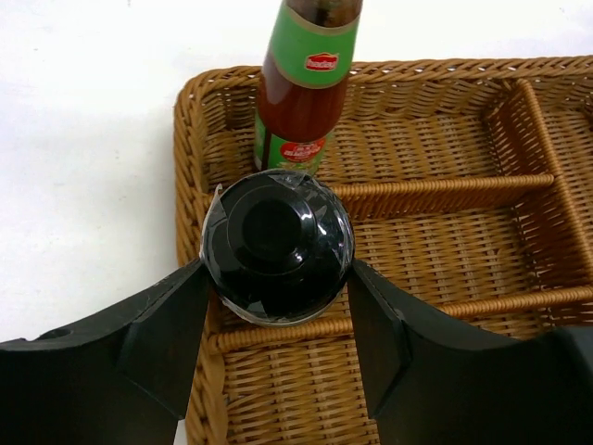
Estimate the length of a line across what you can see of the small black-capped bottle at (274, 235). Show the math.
Actual size ≈ 5.4 cm
Opposite edges: (246, 177), (313, 317)
Size in the image = sqrt((313 - 246)^2 + (317 - 177)^2) = 155 px
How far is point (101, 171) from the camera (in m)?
0.293
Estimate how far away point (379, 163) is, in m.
0.311
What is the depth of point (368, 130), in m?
0.319
